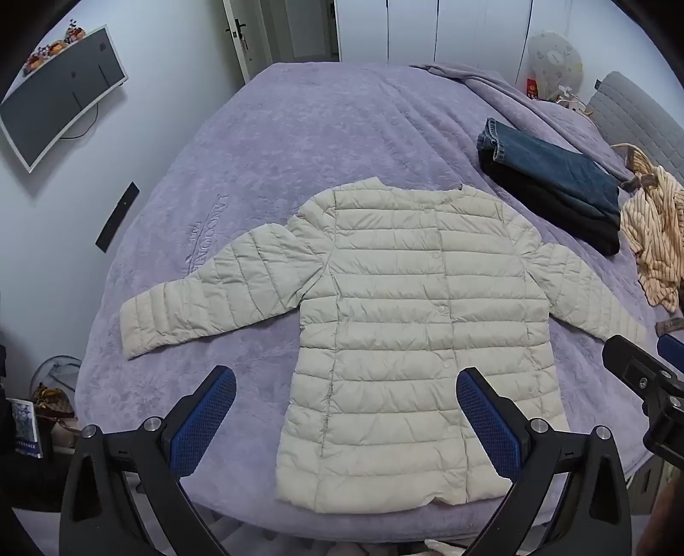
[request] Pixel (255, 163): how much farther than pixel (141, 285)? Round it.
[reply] 5 inches.
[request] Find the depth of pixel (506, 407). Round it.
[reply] 3 inches.
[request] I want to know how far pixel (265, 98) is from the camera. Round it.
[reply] 30 inches.
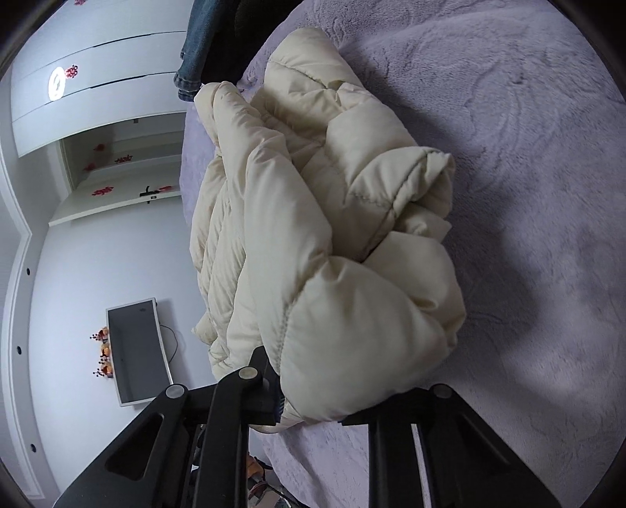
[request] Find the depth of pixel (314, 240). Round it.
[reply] 2 inches.
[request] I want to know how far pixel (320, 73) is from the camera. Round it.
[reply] 4 inches.
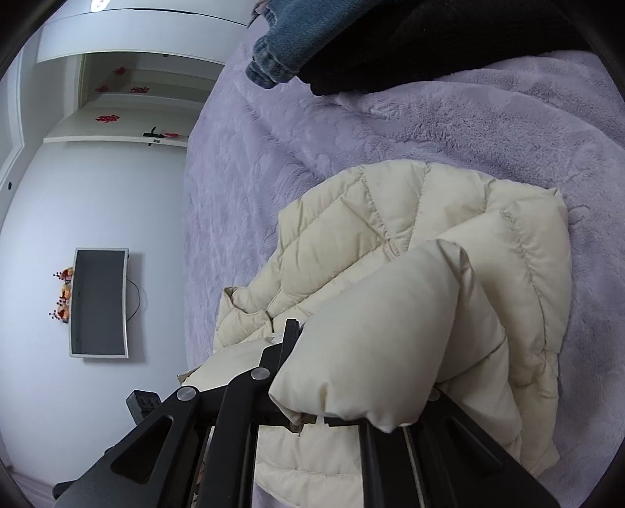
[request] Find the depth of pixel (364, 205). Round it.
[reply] 5 inches.
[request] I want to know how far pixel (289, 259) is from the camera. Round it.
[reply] 7 inches.
